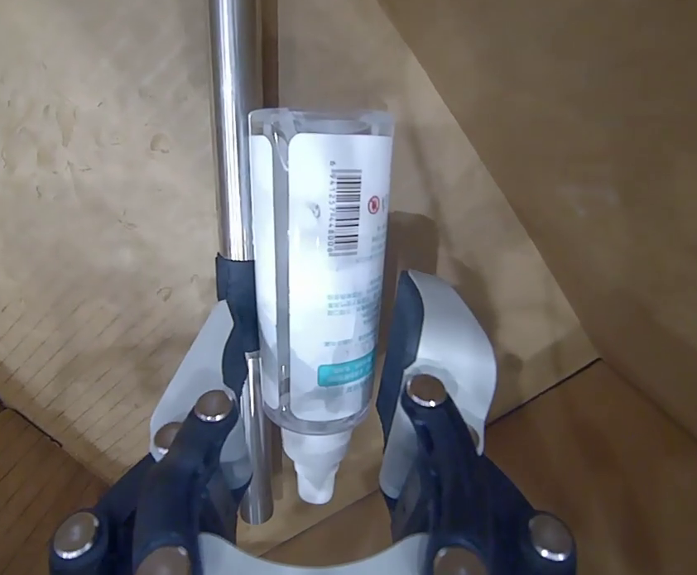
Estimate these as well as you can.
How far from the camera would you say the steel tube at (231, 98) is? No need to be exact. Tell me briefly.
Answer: From the viewpoint of this photo, the steel tube at (231, 98) is 11 cm away.
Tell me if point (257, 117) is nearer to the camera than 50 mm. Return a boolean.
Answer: false
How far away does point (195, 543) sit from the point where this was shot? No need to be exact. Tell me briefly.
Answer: Along the camera's viewing axis, point (195, 543) is 6 cm out.
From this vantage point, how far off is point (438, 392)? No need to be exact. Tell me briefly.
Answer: The camera is separated from point (438, 392) by 9 cm.
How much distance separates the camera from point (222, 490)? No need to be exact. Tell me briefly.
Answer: Looking through the camera, point (222, 490) is about 8 cm away.
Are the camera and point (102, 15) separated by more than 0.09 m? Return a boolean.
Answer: true
